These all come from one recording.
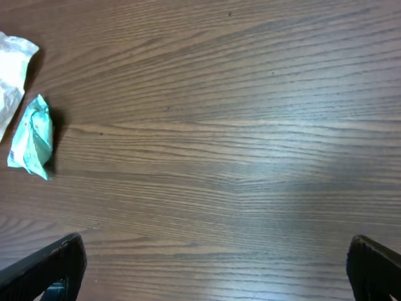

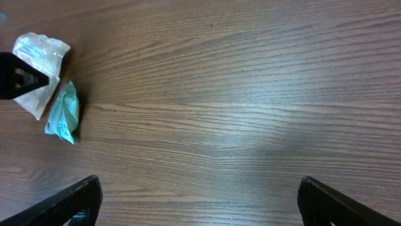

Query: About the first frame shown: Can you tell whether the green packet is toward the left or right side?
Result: left
